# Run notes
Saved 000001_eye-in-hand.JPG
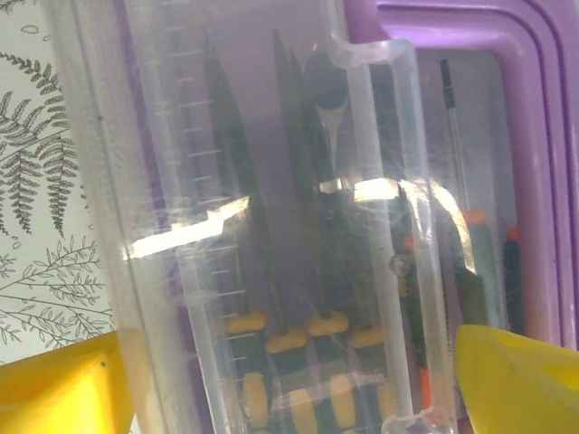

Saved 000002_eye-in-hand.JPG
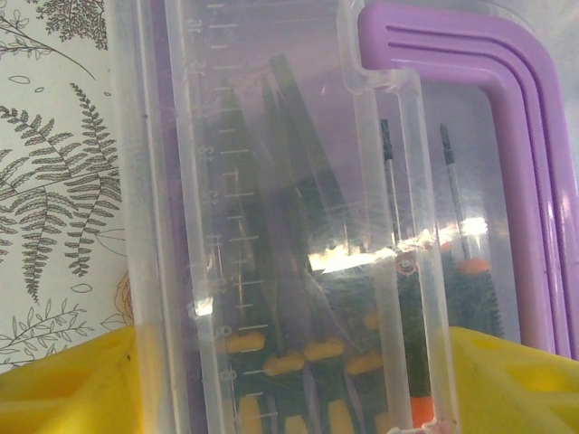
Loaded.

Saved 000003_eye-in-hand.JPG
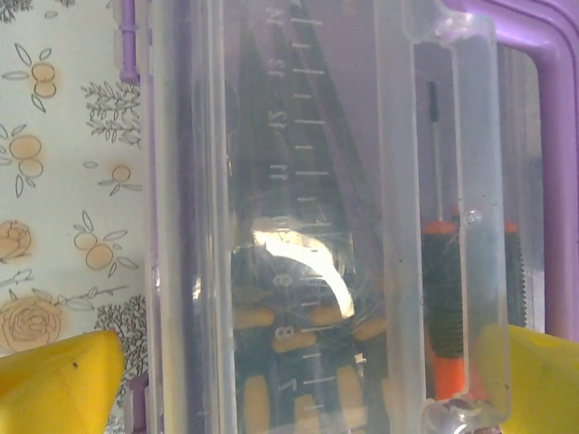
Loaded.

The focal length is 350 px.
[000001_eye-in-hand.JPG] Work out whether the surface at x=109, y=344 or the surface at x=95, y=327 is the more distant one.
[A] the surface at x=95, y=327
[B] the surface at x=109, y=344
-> [A] the surface at x=95, y=327
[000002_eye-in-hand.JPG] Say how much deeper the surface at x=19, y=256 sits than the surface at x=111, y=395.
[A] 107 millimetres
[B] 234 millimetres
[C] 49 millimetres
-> [A] 107 millimetres
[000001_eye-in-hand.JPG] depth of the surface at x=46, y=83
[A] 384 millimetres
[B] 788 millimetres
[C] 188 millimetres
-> [C] 188 millimetres
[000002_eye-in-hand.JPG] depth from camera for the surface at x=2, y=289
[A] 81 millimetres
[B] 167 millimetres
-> [B] 167 millimetres
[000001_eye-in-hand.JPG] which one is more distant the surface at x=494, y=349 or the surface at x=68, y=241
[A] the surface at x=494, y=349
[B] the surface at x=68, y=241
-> [B] the surface at x=68, y=241
